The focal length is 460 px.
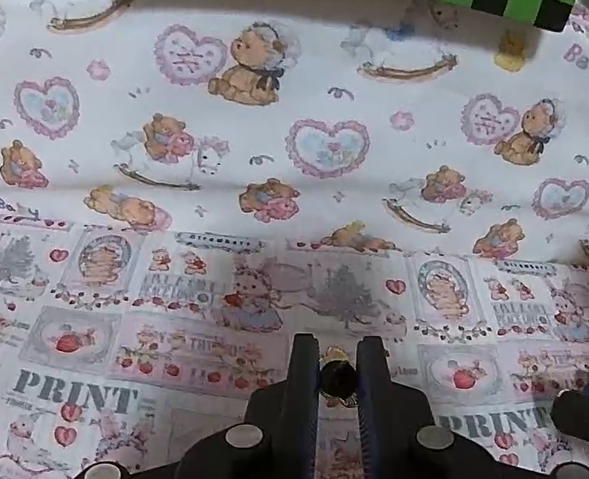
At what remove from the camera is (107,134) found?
19.1cm

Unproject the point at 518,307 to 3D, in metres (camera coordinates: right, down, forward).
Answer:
(0.118, 0.037, 0.220)

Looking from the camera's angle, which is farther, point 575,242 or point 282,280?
point 575,242

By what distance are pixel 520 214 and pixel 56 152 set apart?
24.0cm

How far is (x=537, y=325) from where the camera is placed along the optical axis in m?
0.212

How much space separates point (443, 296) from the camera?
0.728 feet

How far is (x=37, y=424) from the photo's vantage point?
0.145 m

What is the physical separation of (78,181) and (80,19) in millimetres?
84

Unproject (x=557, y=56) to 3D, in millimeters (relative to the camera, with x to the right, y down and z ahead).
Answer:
(112, -79, 163)

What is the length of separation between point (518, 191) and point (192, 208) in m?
0.166

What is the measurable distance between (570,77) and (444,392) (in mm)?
152

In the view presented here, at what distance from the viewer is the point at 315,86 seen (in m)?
0.179

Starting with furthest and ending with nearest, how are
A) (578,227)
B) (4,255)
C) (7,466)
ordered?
(578,227)
(4,255)
(7,466)

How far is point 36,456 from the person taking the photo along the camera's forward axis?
0.135 metres

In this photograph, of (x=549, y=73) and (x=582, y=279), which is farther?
(x=582, y=279)

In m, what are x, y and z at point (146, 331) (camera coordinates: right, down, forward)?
(-0.063, 0.039, 0.186)

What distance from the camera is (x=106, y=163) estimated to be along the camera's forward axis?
7.98 inches

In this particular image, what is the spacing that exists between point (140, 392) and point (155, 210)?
0.320 ft

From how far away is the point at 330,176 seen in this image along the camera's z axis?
0.210 meters

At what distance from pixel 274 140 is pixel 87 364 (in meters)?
0.124

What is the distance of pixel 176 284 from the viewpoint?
207 millimetres

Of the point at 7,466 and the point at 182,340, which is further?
the point at 182,340

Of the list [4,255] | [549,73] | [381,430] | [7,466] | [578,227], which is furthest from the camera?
[578,227]
